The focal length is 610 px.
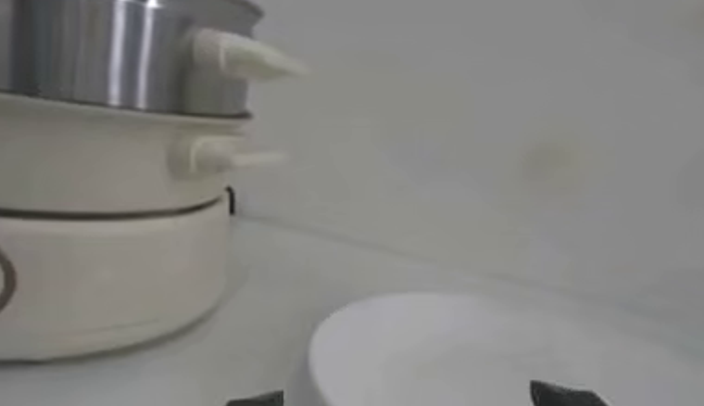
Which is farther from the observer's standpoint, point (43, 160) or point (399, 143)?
point (399, 143)

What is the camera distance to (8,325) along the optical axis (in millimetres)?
328

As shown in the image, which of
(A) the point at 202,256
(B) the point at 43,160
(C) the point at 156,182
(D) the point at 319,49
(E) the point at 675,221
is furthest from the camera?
(D) the point at 319,49

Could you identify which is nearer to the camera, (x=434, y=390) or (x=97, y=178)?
(x=97, y=178)

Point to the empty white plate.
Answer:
[508,369]

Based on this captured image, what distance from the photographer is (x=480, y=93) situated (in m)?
0.693

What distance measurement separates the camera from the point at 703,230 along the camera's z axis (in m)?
0.647

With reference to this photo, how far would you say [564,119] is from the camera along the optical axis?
67.0 cm

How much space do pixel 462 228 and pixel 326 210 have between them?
0.165 metres

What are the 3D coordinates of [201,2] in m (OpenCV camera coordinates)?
(-0.085, -0.112, 0.360)

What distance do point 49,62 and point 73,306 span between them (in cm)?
13.1

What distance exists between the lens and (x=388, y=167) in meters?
0.726

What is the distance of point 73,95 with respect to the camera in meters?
0.317

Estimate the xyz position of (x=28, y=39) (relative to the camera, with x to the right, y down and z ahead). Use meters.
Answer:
(-0.153, -0.076, 0.303)

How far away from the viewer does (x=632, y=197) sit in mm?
660

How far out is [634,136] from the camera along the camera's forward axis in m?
0.653

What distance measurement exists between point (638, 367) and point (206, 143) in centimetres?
36.8

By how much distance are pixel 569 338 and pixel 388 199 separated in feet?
0.964
